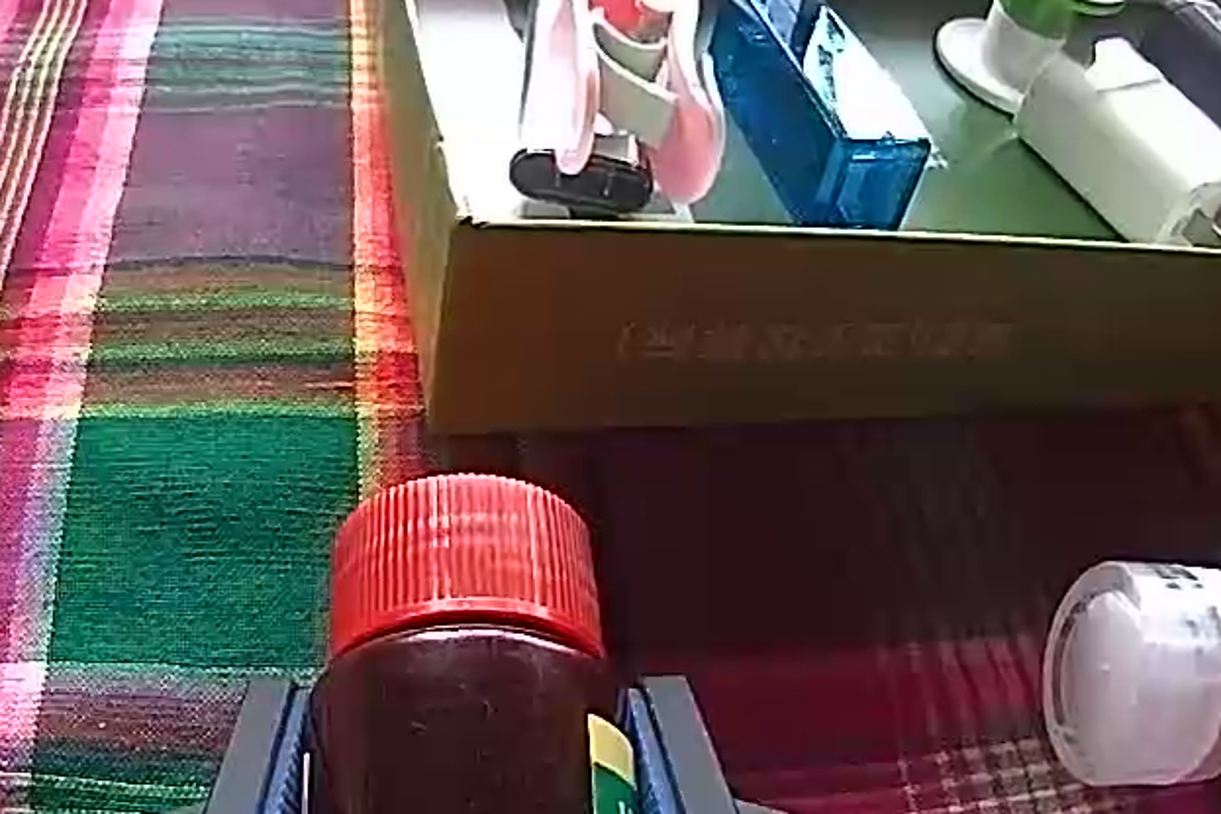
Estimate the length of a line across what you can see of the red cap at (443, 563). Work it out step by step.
Real span ≈ 2.6 cm
Edges: (332, 563), (592, 563)
Apparent span = 592 − 332 = 260 px
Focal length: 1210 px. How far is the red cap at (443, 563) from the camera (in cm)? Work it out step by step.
Depth = focal length × real span / apparent span = 1210 × 2.6 / 260 = 12.1 cm
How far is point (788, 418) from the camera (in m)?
0.163
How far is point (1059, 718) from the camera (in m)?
0.136
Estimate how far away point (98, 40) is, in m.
0.209
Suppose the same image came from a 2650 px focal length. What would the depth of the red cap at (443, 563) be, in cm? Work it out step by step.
Depth = focal length × real span / apparent span = 2650 × 2.6 / 260 = 26.5 cm
